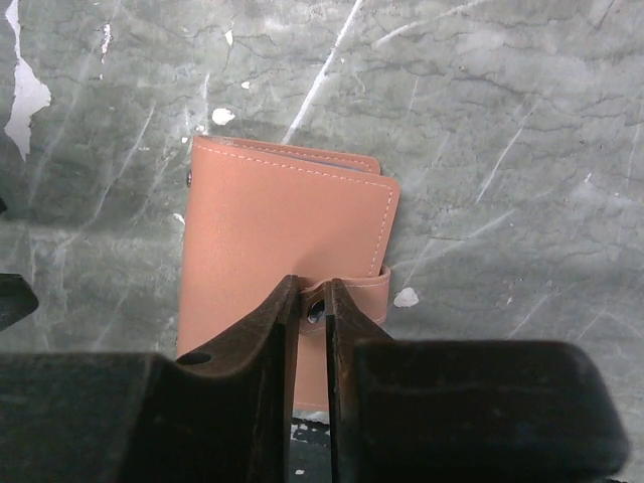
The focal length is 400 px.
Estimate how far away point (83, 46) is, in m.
0.152
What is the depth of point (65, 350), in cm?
19.2
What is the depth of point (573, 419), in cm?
3.0
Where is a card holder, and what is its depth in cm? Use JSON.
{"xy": [278, 210], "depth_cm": 14.5}
